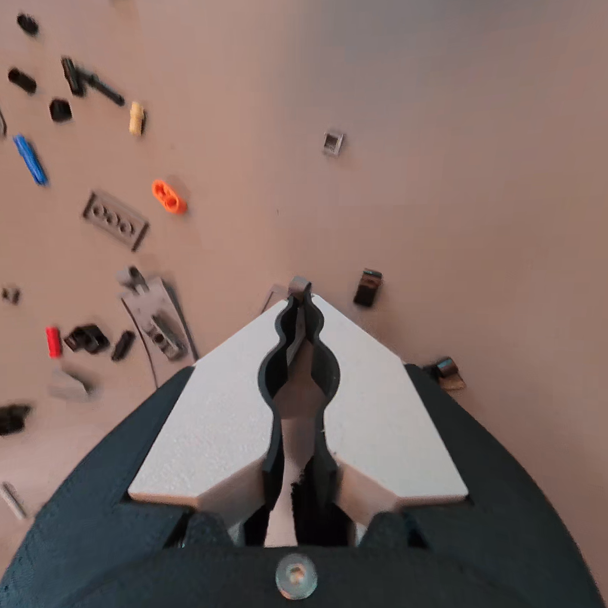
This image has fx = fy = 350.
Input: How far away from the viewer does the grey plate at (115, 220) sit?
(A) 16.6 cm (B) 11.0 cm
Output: A
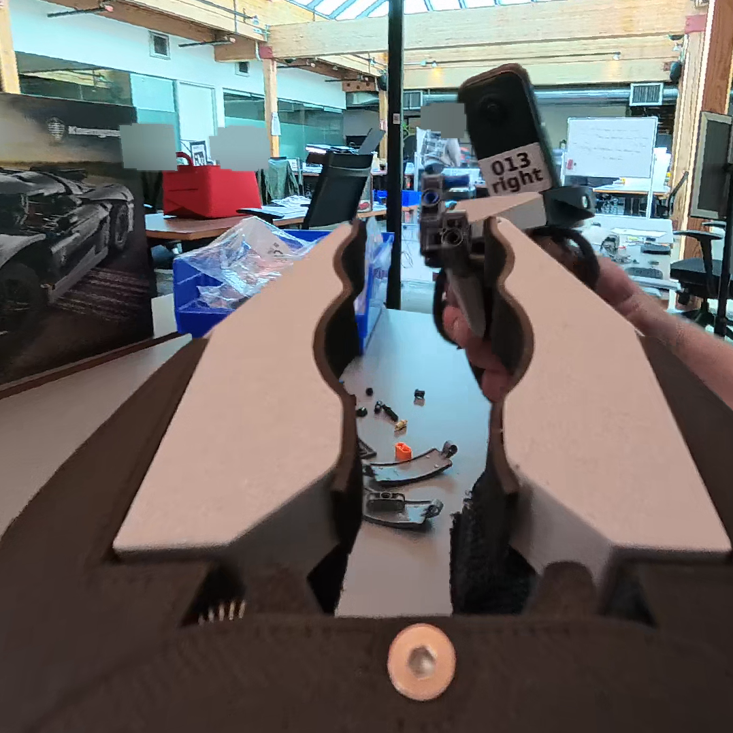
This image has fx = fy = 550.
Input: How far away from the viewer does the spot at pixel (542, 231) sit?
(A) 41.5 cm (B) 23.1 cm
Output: B
